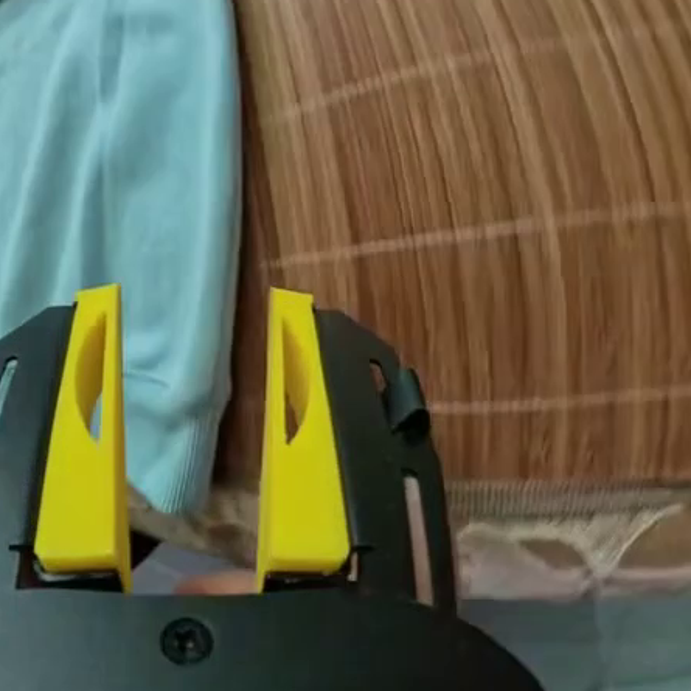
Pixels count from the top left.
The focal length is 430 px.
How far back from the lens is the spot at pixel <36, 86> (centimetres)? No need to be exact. About 22 cm
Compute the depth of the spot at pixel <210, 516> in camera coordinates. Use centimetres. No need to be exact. About 25 cm
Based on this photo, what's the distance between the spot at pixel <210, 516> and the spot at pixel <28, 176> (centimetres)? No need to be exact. About 26 cm
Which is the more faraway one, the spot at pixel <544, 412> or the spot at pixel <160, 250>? The spot at pixel <160, 250>
